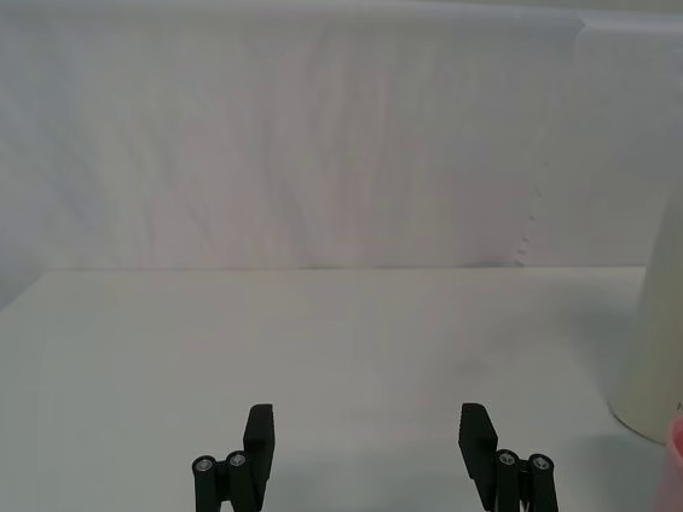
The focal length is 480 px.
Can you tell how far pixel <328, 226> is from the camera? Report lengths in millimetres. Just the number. 585
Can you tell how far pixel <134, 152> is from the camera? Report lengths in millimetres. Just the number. 525
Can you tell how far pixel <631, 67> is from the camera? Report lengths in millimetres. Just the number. 525
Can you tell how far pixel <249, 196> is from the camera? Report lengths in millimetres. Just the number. 559
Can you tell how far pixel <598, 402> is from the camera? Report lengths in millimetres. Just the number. 395
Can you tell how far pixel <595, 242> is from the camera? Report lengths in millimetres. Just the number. 624
